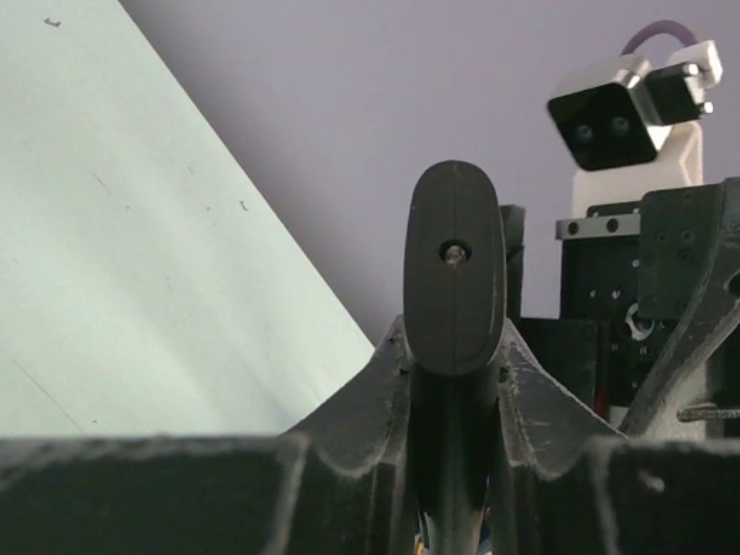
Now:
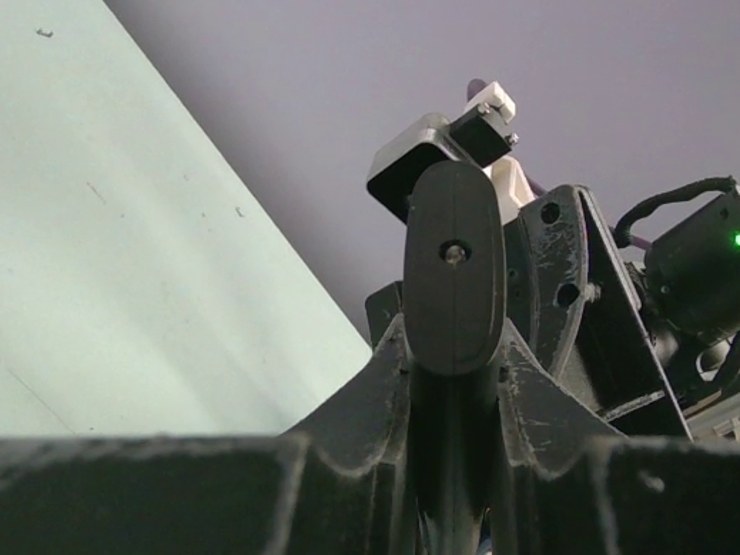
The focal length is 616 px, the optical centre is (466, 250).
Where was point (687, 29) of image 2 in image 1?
[697, 31]
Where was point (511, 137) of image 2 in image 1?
moved
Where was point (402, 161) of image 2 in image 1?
moved
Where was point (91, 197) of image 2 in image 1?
[97, 188]
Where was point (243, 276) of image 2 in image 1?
[246, 270]
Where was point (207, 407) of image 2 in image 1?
[209, 401]
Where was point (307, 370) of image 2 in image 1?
[309, 365]
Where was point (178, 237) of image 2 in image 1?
[183, 230]
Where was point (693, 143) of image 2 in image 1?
hidden
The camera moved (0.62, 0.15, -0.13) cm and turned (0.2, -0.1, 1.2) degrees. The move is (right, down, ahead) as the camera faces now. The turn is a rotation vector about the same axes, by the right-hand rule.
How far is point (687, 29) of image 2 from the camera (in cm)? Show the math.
In image 1: (697, 31)
Lens distortion: small
With the camera's turn undone = (697, 31) rotated by (-0.2, 0.1, -1.2) degrees = (693, 28)
Parallax in x = 693 - 687 = 6 px, too small to triangulate
Estimated depth ≈ 75.8 cm
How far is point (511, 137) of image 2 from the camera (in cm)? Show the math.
In image 1: it moved, so can't triangulate
Estimated depth ≈ 26.3 cm
